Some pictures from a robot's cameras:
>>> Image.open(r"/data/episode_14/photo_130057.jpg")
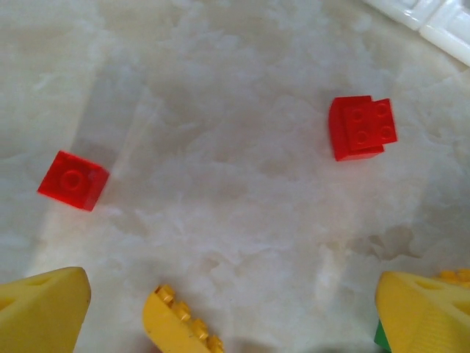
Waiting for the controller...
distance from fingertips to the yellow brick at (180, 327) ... 100 millimeters
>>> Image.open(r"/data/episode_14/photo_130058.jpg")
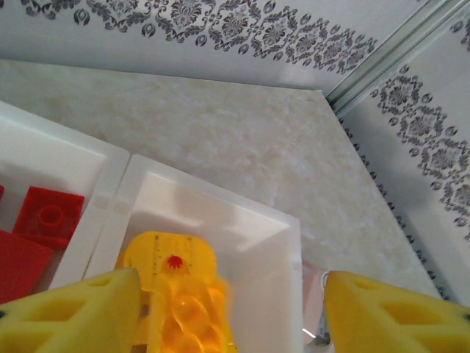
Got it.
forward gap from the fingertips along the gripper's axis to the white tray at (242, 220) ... 94 millimeters
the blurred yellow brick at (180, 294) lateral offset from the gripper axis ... 31 millimeters left
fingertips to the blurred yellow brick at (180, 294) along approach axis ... 53 millimeters
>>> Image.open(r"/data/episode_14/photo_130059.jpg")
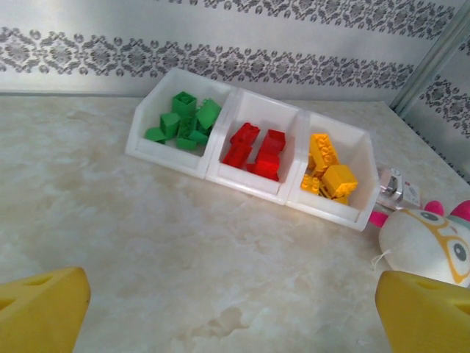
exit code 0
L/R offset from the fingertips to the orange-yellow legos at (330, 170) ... 153 millimeters right
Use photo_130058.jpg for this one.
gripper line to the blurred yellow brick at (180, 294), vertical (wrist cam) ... 64 millimeters down
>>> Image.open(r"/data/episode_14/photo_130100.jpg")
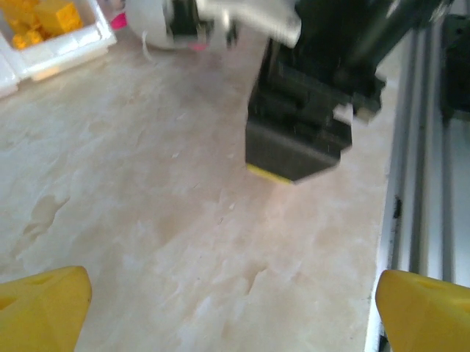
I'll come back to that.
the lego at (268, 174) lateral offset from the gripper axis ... 23 millimeters right
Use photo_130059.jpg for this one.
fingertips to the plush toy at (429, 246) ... 366 millimeters
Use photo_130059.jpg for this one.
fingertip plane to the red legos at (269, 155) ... 336 millimeters
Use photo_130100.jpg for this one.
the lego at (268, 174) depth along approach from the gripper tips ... 101 millimeters
